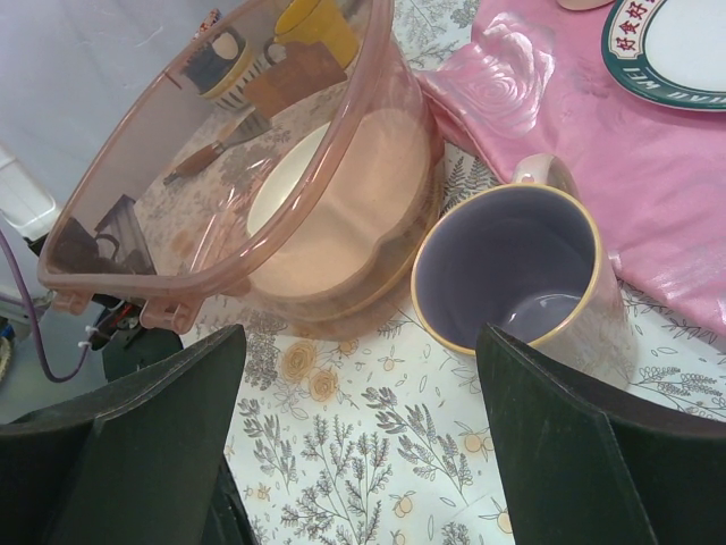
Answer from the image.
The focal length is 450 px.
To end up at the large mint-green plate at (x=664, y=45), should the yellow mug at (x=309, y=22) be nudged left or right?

right

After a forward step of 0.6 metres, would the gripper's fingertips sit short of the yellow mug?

no

